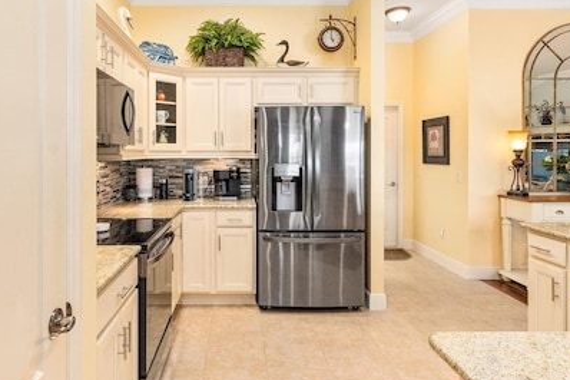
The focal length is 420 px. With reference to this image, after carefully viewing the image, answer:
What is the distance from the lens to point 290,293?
3.72 meters

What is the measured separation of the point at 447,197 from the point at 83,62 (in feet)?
15.3

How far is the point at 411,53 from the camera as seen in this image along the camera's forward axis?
5692 millimetres

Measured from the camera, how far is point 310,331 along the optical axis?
11.0 ft

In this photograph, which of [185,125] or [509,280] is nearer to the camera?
[185,125]

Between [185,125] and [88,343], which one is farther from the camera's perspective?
[185,125]

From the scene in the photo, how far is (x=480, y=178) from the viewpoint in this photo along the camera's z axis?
4637 mm

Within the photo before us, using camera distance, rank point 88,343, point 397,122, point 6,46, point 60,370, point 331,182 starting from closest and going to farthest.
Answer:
point 6,46 < point 60,370 < point 88,343 < point 331,182 < point 397,122

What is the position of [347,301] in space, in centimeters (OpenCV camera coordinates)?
(52, 94, 373)

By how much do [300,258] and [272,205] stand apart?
51 cm

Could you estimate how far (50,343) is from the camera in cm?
104

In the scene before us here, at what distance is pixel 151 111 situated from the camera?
12.2ft

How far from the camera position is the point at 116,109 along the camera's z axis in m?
2.30

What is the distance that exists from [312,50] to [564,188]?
3.00 metres

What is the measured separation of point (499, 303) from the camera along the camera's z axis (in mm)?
4039

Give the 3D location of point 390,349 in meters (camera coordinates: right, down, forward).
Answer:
(0.73, 1.09, 3.08)

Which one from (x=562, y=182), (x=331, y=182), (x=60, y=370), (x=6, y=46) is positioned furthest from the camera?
(x=562, y=182)

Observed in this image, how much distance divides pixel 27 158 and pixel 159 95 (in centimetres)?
306

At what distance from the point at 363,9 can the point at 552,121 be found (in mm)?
2447

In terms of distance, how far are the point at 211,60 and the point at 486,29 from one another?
295 cm

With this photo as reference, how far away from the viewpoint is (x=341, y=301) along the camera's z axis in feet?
12.2

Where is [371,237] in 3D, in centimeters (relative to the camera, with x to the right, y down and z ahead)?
(75, 40, 380)
